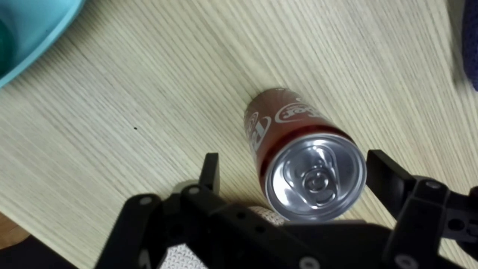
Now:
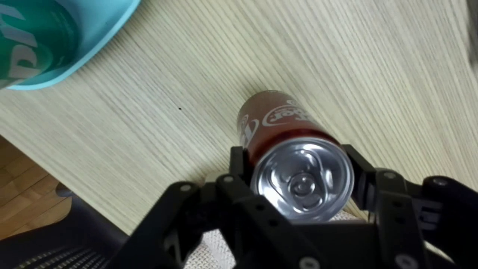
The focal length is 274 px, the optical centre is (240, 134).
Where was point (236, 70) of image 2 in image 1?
[198, 86]
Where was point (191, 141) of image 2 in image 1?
[149, 164]
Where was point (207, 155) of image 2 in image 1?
[167, 180]
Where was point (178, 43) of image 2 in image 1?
[131, 55]
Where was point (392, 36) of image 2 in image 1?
[370, 52]
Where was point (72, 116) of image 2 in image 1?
[9, 135]
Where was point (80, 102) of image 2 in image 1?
[18, 120]
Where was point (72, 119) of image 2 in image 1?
[10, 139]
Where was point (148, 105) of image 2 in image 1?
[99, 124]
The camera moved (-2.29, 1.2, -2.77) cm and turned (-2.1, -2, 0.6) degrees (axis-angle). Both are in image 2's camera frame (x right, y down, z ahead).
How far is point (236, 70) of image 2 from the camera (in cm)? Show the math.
Match in image 1: (198, 86)
Lens distortion: small
With the camera's turn undone = (198, 86) rotated by (2.1, 2, -0.6) degrees = (207, 76)
Disparity in x = 207 − 236 = -29 px
Pixels from centre = 207 − 240 = -33 px
Depth = (focal length × move right − pixels from centre × move ahead) / disparity = (274 × (-2.29) − (-33) × (-2.77)) / (-29) = (-627.46 − 91.41) / (-29) = -718.87 / (-29) = 24.8 cm
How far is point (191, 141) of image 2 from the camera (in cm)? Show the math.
Match in image 1: (149, 164)
Lens distortion: small
With the camera's turn undone = (149, 164) rotated by (2.1, 2, -0.6) degrees = (160, 154)
Disparity in x = 160 − 191 = -31 px
Pixels from centre = 160 − 240 = -80 px
Depth = (focal length × move right − pixels from centre × move ahead) / disparity = (274 × (-2.29) − (-80) × (-2.77)) / (-31) = (-627.46 − 221.6) / (-31) = -849.06 / (-31) = 27.4 cm
